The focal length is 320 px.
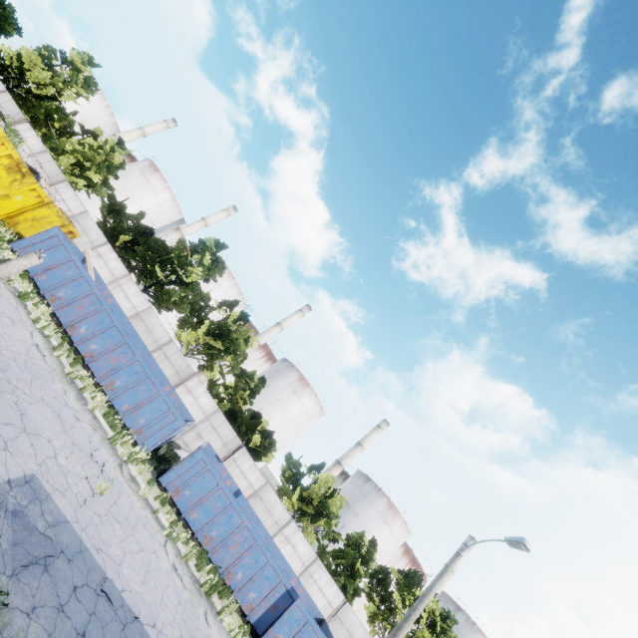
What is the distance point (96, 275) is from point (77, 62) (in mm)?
23912

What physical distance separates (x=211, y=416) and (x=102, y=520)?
1328 cm

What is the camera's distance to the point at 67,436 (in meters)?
9.50

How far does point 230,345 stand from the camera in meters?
28.2

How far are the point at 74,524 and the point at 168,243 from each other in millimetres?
55755

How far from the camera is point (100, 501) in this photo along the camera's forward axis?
8.85 meters

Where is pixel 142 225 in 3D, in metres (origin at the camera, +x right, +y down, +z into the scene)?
(-16.69, -8.79, 30.09)

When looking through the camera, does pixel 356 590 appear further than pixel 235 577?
Yes

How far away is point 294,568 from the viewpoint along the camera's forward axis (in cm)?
2030

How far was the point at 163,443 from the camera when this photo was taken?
16641mm

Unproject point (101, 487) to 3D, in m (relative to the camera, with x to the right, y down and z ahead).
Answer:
(-6.19, 4.80, 9.06)

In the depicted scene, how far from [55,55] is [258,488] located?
129 feet

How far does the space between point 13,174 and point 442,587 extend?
70002 mm

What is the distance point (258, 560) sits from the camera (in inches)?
553

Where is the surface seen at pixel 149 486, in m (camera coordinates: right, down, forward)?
(-6.95, 6.87, 13.04)

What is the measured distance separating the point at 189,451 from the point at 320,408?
36015 mm

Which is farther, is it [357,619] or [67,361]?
[357,619]

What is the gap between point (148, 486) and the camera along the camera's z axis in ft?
42.4

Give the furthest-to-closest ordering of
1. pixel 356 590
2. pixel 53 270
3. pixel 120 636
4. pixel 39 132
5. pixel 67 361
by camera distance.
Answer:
pixel 39 132 > pixel 356 590 > pixel 53 270 > pixel 67 361 > pixel 120 636

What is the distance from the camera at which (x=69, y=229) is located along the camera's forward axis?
64.0 feet

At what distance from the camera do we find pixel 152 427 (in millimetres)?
14445

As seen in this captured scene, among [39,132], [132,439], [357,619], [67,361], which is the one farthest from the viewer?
[39,132]

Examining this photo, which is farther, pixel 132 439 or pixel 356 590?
pixel 356 590
